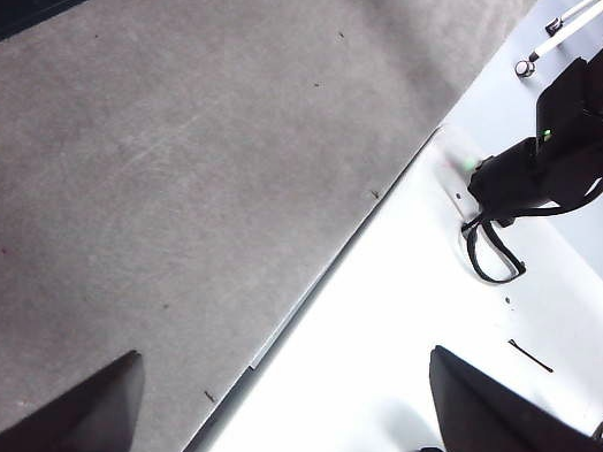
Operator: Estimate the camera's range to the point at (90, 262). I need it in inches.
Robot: 11.8
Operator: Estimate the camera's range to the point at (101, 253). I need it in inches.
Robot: 12.0
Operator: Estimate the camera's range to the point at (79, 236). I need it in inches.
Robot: 11.8
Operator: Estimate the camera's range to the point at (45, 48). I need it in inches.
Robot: 13.0
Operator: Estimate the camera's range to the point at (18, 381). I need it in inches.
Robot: 10.3
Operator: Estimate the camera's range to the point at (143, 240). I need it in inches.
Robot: 12.6
